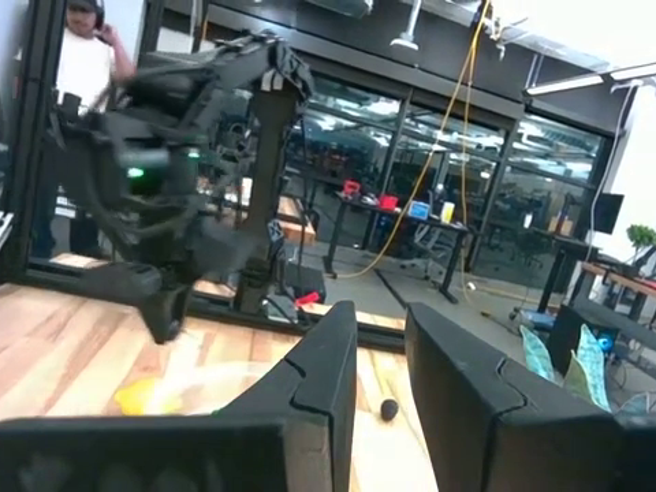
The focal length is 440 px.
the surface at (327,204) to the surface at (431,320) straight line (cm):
448.6
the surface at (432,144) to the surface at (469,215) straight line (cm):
86.4
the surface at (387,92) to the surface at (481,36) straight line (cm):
111.4
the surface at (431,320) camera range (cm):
9.3
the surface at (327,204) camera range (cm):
455.7
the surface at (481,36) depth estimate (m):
4.433
